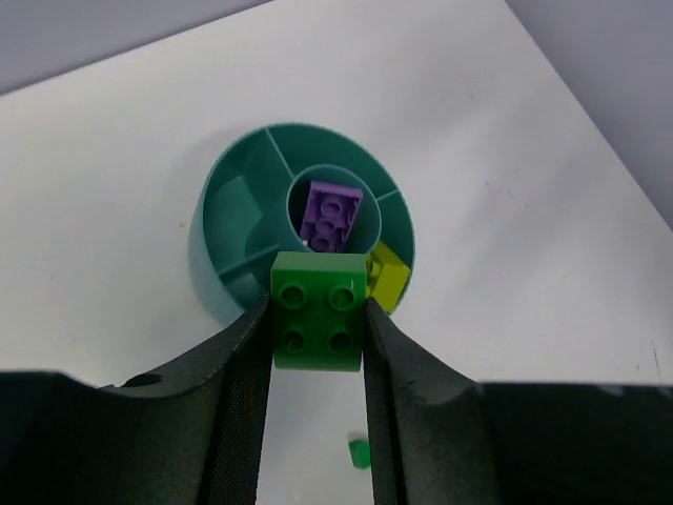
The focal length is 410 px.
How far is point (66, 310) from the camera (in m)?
0.269
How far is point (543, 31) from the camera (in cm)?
64.4
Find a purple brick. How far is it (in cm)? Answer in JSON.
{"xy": [332, 205], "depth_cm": 25.3}
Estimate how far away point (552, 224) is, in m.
0.521
